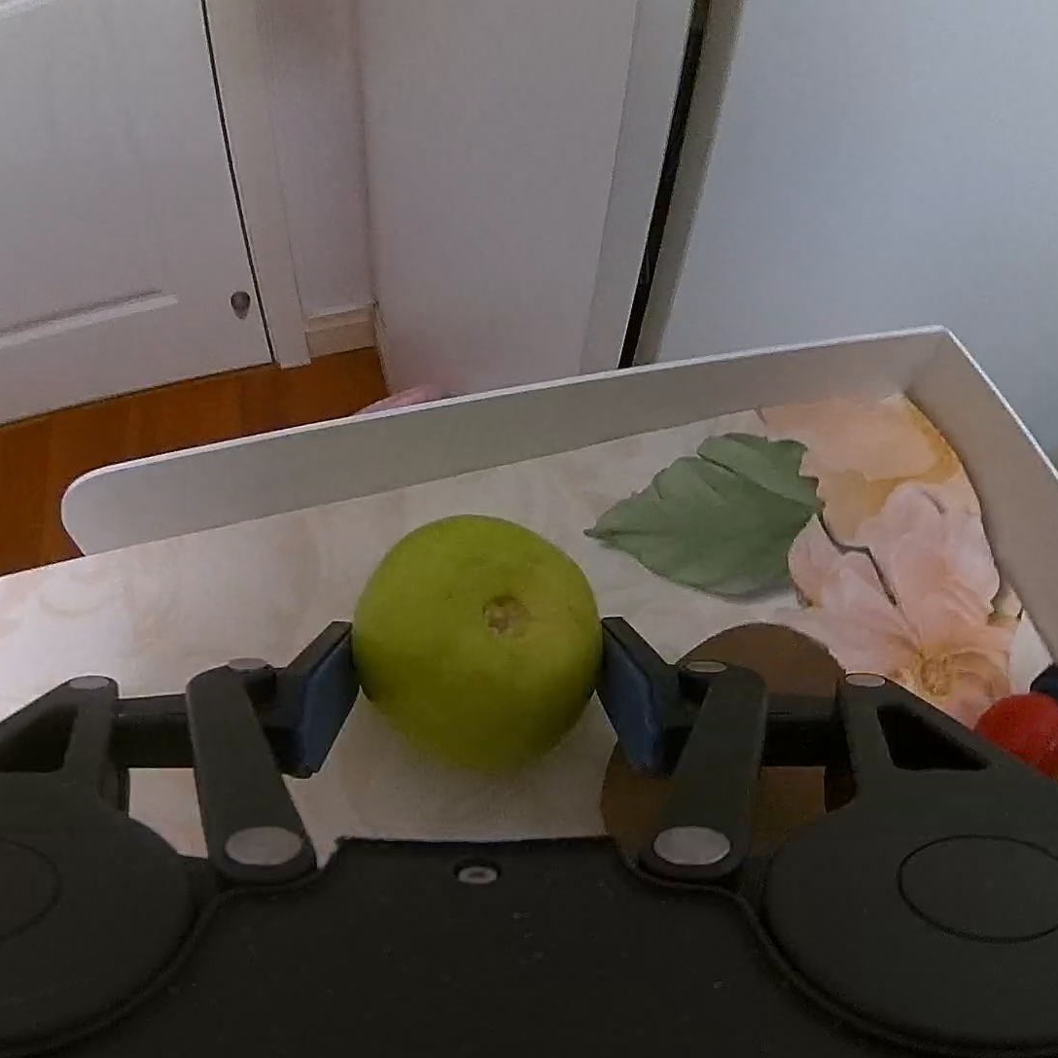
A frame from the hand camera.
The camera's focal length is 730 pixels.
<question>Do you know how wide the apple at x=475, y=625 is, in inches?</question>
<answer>1.9</answer>
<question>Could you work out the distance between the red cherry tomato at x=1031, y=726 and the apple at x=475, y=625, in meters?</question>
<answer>0.142</answer>
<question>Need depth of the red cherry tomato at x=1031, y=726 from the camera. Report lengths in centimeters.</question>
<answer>13.3</answer>
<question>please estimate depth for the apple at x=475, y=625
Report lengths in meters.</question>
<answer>0.125</answer>
